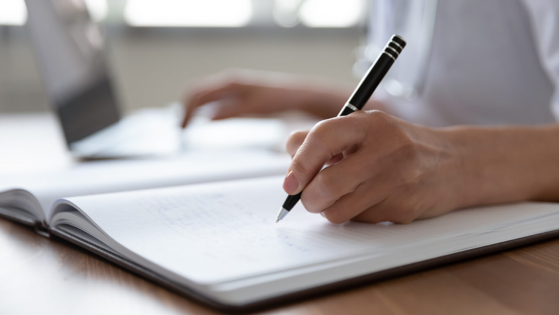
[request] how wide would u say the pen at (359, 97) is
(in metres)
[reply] 0.009 metres.
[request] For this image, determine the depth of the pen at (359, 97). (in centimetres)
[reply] 36.3 centimetres.
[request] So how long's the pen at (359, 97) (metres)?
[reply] 0.133 metres.
